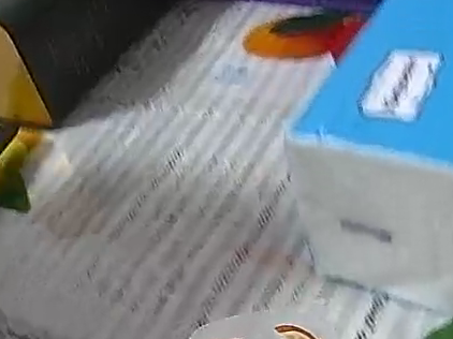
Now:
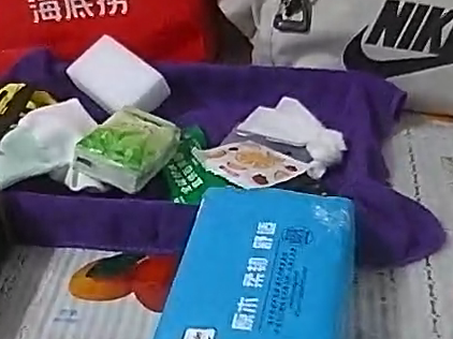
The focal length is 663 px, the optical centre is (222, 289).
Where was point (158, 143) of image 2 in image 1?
out of view
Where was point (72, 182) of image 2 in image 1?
out of view
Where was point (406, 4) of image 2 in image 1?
out of view
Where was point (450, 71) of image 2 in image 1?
out of view
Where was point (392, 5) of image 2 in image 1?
out of view
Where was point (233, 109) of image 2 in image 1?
out of view
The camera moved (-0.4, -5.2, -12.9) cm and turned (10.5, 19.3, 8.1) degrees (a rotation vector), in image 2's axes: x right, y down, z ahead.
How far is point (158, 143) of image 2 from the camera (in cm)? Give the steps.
Same point in image 1: out of view, so can't triangulate
Estimated depth ≈ 47.1 cm
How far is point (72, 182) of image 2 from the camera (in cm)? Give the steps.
Same point in image 1: out of view, so can't triangulate
Estimated depth ≈ 46.8 cm
